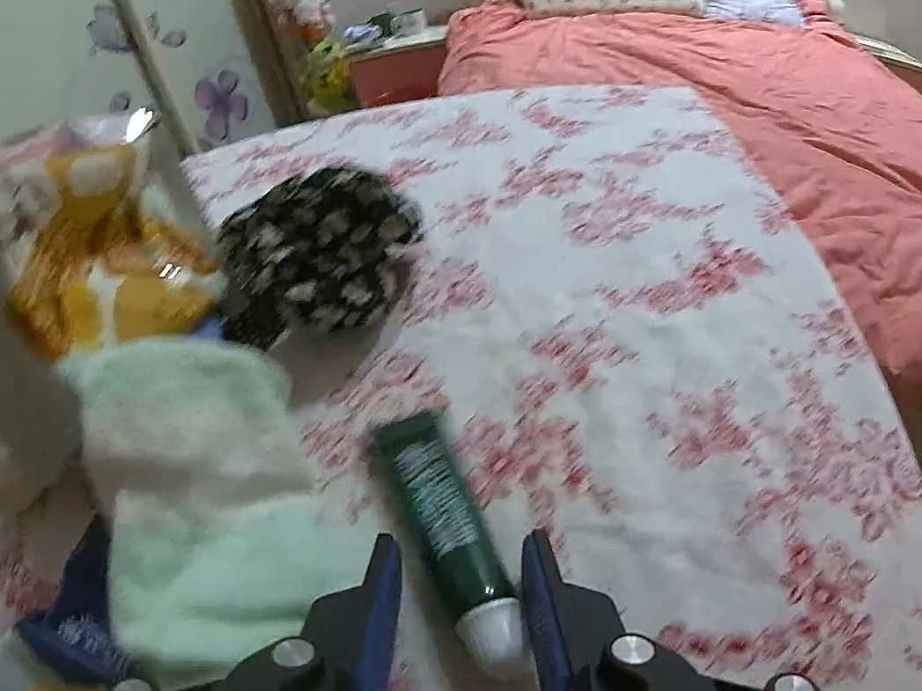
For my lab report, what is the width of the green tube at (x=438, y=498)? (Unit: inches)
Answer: It's about 0.6 inches across.
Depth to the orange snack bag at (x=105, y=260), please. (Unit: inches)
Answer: The orange snack bag at (x=105, y=260) sits about 5.6 inches away.
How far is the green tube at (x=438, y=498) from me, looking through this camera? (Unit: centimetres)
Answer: Depth: 13.4 centimetres.
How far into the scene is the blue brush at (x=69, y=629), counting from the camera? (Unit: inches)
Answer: 4.0 inches.
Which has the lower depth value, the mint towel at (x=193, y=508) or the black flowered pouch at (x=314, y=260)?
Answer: The mint towel sits closer.
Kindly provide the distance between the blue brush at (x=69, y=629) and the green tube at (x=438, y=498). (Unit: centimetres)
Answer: roughly 10.3 centimetres
